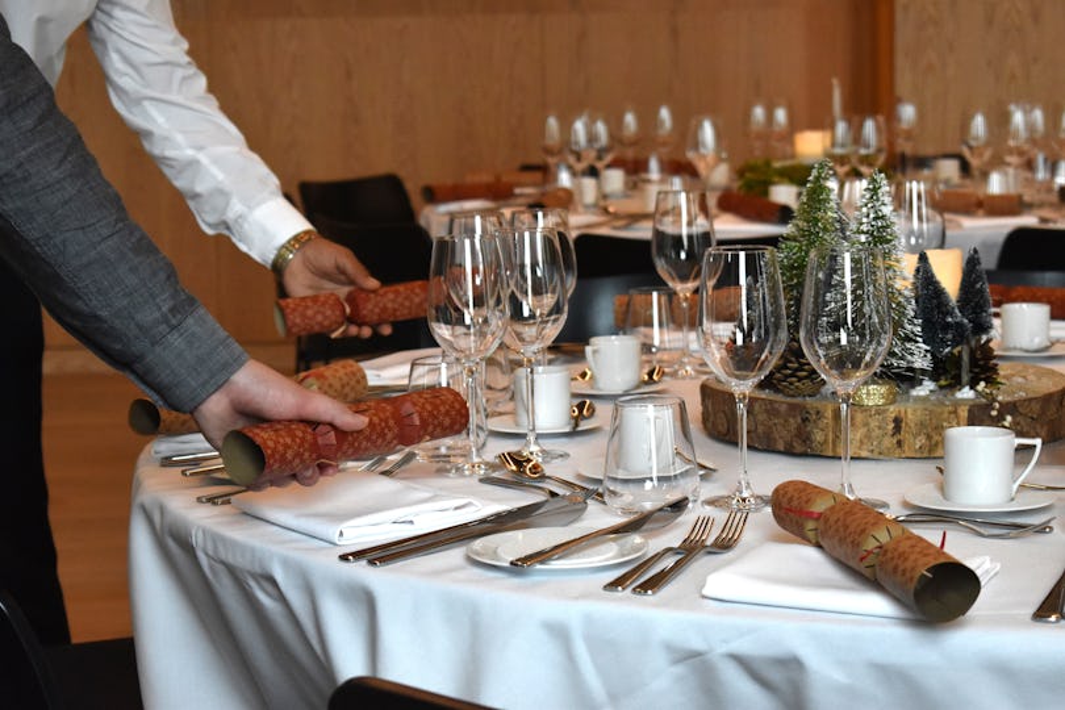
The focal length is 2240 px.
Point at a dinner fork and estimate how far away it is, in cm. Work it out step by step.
Location: (690, 554)
Edge pixels: (634, 593), (746, 520)
Apparent size = √((746 - 634)² + (593 - 520)²) = 134 px
Actual size ≈ 11.1 cm
Depth = focal length × actual size / apparent size = 2240 × 11.1 / 134 = 185.6 cm
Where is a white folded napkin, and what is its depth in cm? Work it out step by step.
Location: (813, 581)
Edge pixels: (708, 576), (984, 584)
Apparent size = √((984 - 708)² + (584 - 576)²) = 276 px
Actual size ≈ 21.1 cm
Depth = focal length × actual size / apparent size = 2240 × 21.1 / 276 = 171.2 cm
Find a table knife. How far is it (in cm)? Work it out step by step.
Location: (466, 526)
Edge pixels: (339, 558), (581, 497)
Apparent size = √((581 - 339)² + (558 - 497)²) = 250 px
Actual size ≈ 21.3 cm
Depth = focal length × actual size / apparent size = 2240 × 21.3 / 250 = 190.8 cm
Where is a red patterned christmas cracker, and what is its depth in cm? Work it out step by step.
Location: (341, 445)
Edge pixels: (222, 460), (464, 408)
Apparent size = √((464 - 222)² + (460 - 408)²) = 248 px
Actual size ≈ 21.1 cm
Depth = focal length × actual size / apparent size = 2240 × 21.1 / 248 = 190.6 cm
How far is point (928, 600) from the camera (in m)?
1.623
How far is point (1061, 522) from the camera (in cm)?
190.3
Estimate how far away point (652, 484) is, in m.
1.966
